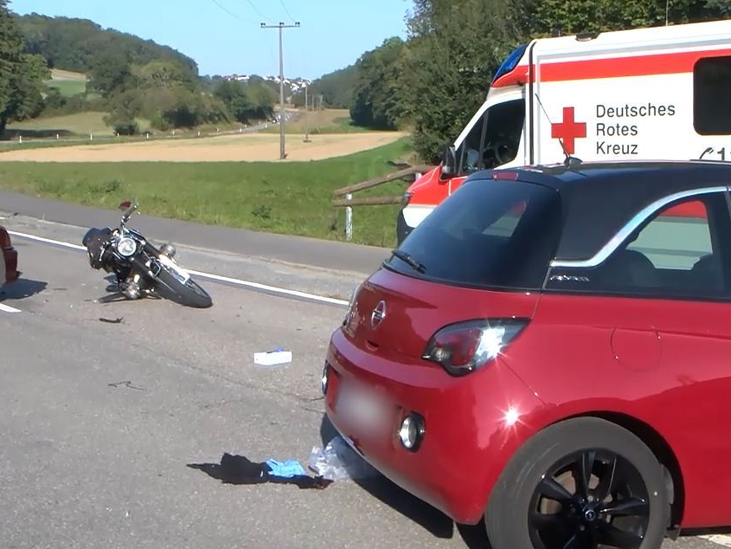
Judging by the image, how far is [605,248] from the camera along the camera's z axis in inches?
199

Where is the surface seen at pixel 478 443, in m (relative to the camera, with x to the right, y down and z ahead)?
(0.42, 0.63, 4.75)

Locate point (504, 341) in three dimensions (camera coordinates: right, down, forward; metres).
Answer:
(0.52, 0.25, 4.80)

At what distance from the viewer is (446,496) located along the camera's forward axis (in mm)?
4881

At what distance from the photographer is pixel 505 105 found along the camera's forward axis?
14.7 m

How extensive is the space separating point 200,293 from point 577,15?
22176 mm

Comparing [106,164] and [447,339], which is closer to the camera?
[447,339]

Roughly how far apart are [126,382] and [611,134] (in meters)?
6.49

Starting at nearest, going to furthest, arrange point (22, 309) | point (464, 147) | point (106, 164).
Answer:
1. point (22, 309)
2. point (464, 147)
3. point (106, 164)

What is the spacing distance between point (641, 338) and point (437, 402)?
32.3 inches

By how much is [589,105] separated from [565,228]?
874 centimetres

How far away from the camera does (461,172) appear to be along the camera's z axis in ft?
48.6

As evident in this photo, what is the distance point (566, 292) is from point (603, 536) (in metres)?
0.95

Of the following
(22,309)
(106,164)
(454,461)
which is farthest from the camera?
(106,164)

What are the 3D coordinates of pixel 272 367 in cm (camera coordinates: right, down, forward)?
(-70, 70, 949)

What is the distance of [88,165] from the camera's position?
6284cm

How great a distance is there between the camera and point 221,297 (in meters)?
13.7

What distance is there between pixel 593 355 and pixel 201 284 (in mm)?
10530

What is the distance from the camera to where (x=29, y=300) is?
13245 mm

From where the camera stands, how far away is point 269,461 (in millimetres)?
6665

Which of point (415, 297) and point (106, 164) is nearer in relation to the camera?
point (415, 297)

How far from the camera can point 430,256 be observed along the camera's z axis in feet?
18.1

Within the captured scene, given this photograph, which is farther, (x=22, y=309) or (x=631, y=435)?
(x=22, y=309)
